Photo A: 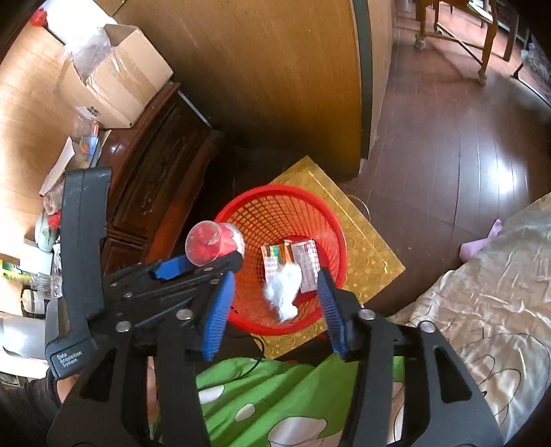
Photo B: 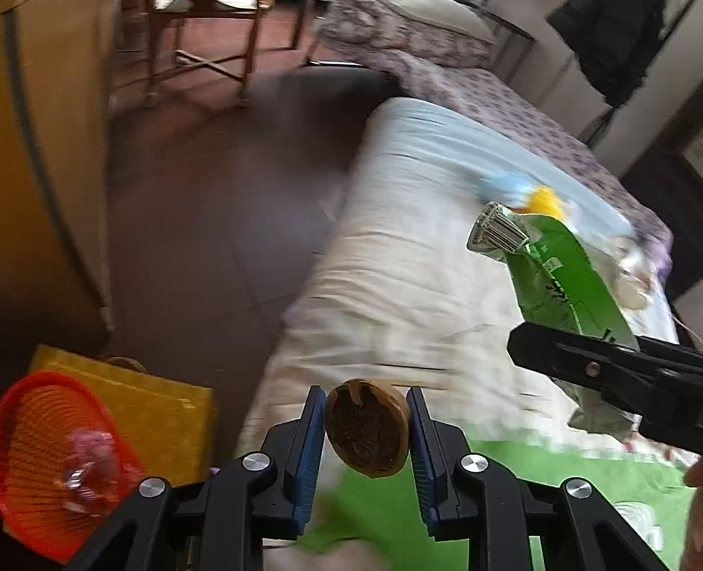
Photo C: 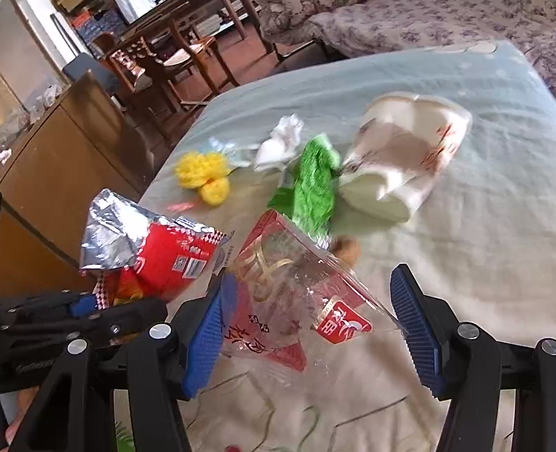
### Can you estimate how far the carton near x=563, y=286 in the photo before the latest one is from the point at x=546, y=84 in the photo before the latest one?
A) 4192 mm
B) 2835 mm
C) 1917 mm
C

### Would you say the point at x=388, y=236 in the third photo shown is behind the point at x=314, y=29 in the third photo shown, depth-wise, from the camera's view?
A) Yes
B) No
B

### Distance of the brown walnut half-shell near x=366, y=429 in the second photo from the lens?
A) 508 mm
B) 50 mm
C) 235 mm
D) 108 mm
D

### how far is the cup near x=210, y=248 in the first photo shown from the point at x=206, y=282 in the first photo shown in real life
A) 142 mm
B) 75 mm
B

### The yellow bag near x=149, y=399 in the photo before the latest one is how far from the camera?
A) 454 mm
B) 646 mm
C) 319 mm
A

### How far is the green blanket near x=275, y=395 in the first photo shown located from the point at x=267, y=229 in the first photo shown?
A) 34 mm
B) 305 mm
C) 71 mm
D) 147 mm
B

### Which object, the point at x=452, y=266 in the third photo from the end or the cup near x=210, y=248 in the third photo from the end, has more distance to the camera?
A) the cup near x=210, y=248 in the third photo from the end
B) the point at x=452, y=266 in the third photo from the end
B

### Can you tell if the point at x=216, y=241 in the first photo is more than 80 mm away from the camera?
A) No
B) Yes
B

